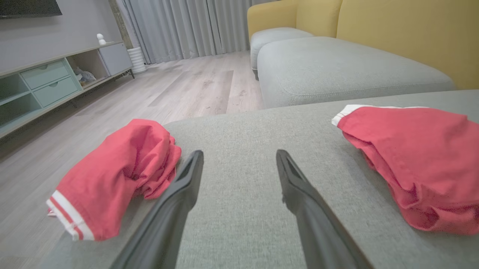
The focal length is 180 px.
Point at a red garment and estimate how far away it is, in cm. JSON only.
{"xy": [125, 170], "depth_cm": 21.7}
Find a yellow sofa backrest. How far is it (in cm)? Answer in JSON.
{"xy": [424, 30], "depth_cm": 65.5}
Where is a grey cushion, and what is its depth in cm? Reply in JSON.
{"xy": [316, 69], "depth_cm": 64.7}
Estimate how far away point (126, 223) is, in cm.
21.6
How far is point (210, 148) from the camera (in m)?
0.313
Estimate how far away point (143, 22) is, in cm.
312.9
